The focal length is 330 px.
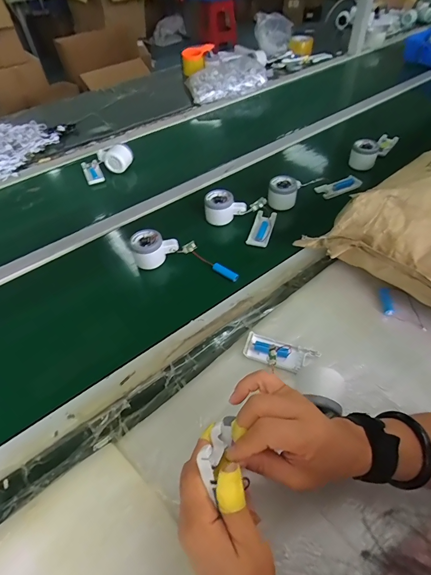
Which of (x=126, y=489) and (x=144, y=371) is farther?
(x=144, y=371)

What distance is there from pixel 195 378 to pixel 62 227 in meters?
0.574

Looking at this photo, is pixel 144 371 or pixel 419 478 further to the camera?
pixel 144 371

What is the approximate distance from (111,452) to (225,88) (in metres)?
1.111

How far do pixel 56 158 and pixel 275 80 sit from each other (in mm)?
806

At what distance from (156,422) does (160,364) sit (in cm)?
8.5

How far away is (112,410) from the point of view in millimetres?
451

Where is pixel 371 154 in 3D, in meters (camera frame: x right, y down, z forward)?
(0.360, -0.306, 0.773)

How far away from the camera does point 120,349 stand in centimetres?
60.4

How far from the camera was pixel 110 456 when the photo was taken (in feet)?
1.328

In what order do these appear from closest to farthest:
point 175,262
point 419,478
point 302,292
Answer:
point 419,478, point 302,292, point 175,262

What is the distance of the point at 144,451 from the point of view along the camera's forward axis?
0.409 m

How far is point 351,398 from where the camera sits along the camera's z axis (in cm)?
44.0

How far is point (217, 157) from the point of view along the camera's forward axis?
165.7 cm

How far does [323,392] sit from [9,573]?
0.386 metres

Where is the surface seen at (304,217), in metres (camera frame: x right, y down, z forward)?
(0.188, -0.148, 0.704)

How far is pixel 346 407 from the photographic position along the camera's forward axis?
0.440 m

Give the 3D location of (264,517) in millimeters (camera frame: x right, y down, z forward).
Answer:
(52, 244, 354)

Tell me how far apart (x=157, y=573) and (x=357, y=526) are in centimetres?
21.6

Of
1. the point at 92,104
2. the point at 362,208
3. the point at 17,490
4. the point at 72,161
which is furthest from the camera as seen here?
the point at 92,104

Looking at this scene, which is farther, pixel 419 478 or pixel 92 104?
pixel 92 104

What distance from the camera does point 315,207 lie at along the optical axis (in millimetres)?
711

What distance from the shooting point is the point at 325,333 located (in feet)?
1.616
